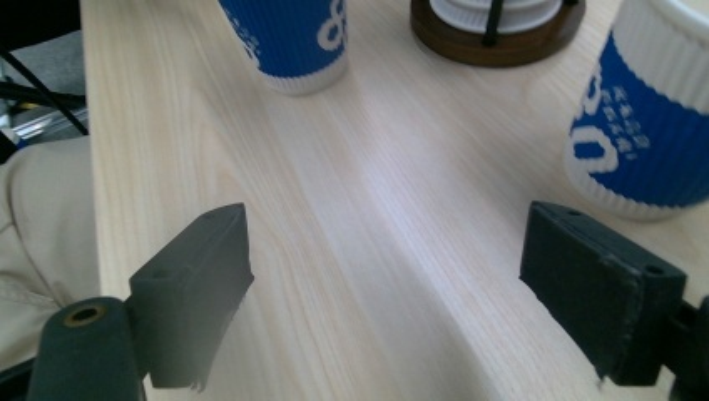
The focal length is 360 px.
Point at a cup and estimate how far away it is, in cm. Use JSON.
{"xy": [291, 30], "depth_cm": 18.2}
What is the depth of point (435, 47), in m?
0.22
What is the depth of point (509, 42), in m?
0.20
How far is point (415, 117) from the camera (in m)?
0.20
